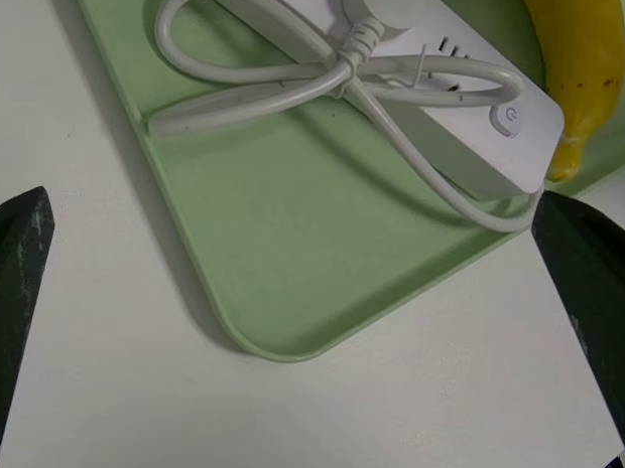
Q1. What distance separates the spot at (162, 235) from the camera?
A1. 24.9 centimetres

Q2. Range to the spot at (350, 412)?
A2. 28.6 centimetres

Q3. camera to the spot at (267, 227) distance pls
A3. 26.9 centimetres

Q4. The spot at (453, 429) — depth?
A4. 31.3 centimetres

